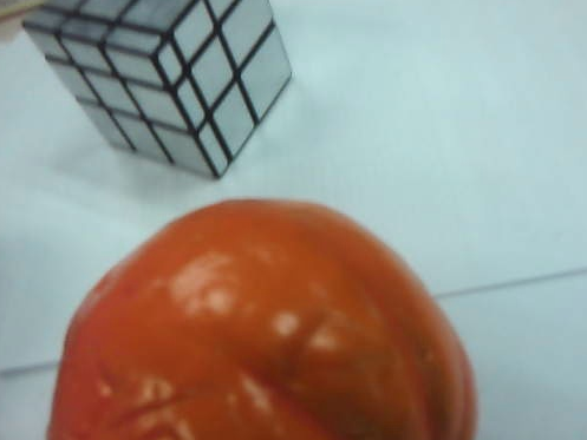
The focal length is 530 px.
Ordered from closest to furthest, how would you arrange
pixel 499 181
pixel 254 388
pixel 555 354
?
pixel 254 388
pixel 555 354
pixel 499 181

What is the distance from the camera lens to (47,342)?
0.590 feet

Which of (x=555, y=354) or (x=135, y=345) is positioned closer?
(x=135, y=345)

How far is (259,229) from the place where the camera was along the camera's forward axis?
82 mm

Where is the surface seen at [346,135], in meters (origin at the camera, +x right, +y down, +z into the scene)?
(0.020, -0.032, 0.201)

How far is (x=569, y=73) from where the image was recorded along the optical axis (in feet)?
0.632

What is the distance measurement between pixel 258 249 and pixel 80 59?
0.435ft

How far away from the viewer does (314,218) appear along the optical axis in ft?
0.296

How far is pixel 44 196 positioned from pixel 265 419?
182 mm

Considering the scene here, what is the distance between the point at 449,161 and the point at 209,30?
0.090m

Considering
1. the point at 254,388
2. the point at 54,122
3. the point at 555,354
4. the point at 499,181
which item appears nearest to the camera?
the point at 254,388

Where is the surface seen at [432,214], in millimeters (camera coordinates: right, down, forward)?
(46, -2, 173)

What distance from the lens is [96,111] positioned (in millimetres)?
207

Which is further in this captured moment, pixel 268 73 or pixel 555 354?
pixel 268 73

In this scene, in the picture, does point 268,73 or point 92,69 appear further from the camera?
point 268,73

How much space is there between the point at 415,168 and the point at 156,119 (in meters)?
0.091

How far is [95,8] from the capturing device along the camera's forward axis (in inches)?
6.95

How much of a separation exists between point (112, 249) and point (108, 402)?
13.3cm

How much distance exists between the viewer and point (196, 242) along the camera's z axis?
8.1 cm

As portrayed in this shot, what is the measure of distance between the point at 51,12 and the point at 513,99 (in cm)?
15.9

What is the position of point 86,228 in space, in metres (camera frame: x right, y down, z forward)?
(-0.077, 0.003, 0.204)

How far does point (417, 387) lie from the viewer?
0.076m

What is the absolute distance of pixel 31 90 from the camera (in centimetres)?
26.1
